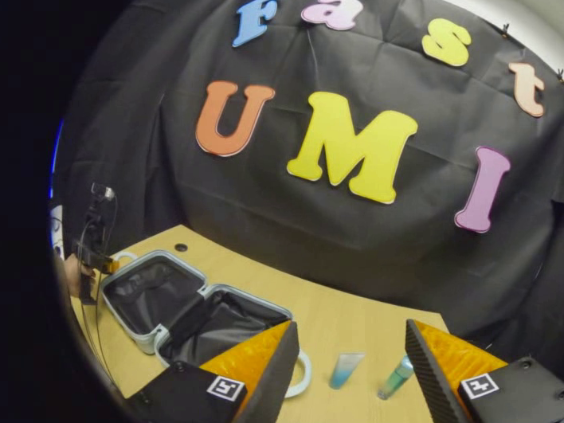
Please compute the straight-line distance between the spot at pixel column 241, row 127 and the spot at pixel column 383, row 165. Use centimetres.

54.4 centimeters

Would you say the spot at pixel column 479, row 126 or the spot at pixel column 449, row 316 is farther from the camera?

The spot at pixel column 449, row 316

Between the spot at pixel column 471, row 64 and the spot at pixel column 479, row 126, how far is it, in centimetres?

29.3 centimeters

camera distance: the spot at pixel column 383, row 165 less than the spot at pixel column 241, row 127? Yes or no?

Yes

